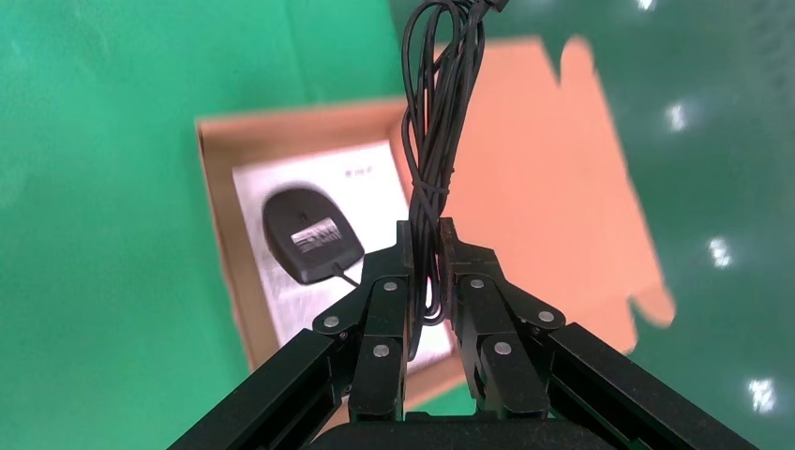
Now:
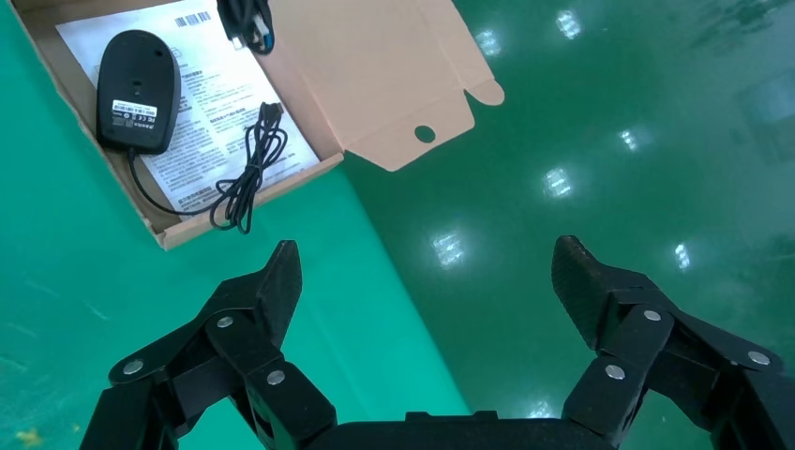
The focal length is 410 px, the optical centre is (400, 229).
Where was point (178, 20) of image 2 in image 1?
[347, 172]
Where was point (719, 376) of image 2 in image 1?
on the gripper
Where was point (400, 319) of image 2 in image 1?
out of view
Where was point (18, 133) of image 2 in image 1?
[164, 286]
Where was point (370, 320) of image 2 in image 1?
out of view
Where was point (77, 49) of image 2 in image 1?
[244, 198]
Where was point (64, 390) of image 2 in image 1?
out of view
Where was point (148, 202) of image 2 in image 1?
hidden
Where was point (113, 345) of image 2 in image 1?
out of view
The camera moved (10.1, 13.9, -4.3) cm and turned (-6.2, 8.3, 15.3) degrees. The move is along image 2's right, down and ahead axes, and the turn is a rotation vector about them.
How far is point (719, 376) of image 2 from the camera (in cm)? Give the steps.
Same point in image 1: it moves with the camera, so can't triangulate
Depth ≈ 9.0 cm
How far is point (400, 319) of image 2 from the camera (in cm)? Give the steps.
Same point in image 1: out of view, so can't triangulate
Depth ≈ 43.8 cm
